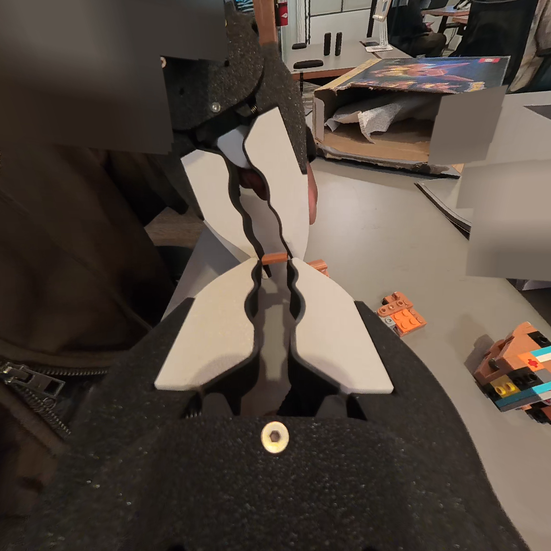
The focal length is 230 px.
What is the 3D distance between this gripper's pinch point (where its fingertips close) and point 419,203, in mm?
248

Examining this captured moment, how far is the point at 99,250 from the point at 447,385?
0.932 feet

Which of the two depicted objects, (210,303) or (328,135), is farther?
(328,135)

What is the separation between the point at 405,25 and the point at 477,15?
1.791m

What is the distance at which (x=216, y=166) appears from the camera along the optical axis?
14.0cm

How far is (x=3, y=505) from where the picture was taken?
0.126 metres

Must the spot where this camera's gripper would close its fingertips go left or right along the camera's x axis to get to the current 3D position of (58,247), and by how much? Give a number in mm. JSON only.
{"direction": "left", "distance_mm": 151}

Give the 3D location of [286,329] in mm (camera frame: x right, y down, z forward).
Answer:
(9, 46, 196)

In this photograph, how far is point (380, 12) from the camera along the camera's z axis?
1490mm

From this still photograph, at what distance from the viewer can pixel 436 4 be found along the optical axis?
324.0 centimetres

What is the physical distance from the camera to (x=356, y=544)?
37 millimetres

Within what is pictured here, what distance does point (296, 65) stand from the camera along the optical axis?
145.1cm

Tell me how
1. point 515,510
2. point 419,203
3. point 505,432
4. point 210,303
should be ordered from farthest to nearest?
1. point 419,203
2. point 505,432
3. point 515,510
4. point 210,303

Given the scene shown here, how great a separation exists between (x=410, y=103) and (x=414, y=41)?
370.5 cm

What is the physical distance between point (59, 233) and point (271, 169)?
156mm

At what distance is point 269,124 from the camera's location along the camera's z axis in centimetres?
13.3

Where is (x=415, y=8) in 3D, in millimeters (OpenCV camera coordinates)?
(1586, -3033, 2626)

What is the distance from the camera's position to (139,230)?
0.254 metres

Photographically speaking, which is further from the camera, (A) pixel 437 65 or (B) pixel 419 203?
(A) pixel 437 65

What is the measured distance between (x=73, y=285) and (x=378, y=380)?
8.10 inches

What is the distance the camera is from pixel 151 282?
10.18 inches

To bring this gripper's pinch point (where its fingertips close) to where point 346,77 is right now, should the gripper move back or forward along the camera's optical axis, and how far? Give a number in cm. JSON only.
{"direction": "forward", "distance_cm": 29.1}

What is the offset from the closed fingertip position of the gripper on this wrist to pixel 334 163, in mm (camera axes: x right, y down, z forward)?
(98, -175, 235)

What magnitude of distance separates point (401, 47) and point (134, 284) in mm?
4149

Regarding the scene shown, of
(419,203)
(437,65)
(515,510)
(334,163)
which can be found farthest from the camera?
(437,65)

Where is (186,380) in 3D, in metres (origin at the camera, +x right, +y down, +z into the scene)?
(-0.025, 0.029, 0.065)
